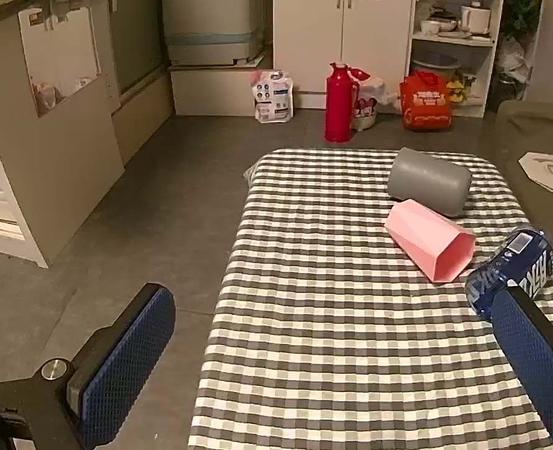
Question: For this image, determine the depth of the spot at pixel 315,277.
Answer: 422 mm.

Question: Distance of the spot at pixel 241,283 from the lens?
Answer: 418 mm.

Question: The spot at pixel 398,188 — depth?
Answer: 489 mm.

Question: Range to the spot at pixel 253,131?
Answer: 1858 mm.

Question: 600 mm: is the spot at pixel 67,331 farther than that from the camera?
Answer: Yep.

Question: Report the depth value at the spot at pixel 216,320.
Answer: 383 mm.

